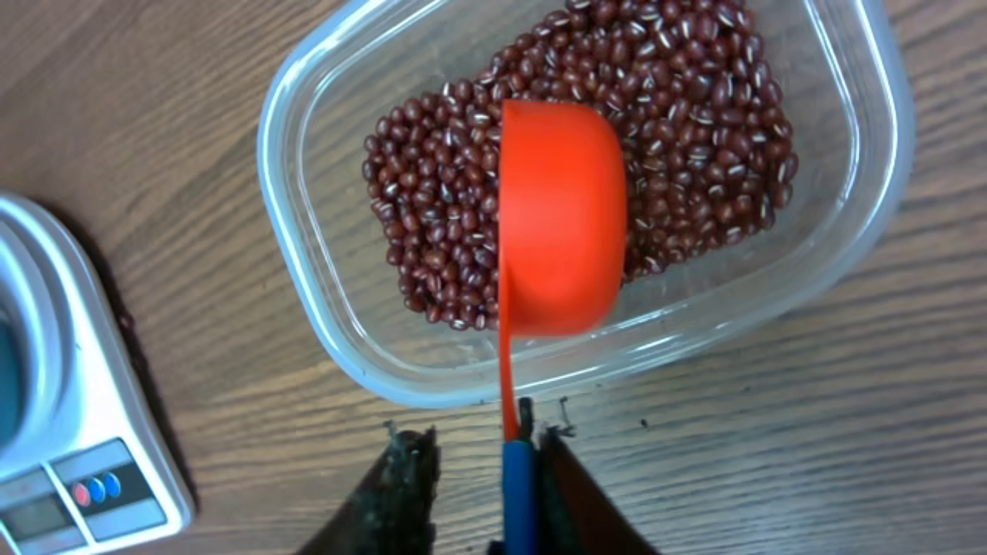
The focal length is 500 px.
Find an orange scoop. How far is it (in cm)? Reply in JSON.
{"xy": [563, 190], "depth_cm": 12.1}
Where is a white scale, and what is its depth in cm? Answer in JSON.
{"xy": [94, 492], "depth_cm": 28.3}
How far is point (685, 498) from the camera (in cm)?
19.5
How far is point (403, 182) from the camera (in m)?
0.181
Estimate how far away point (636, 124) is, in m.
0.152
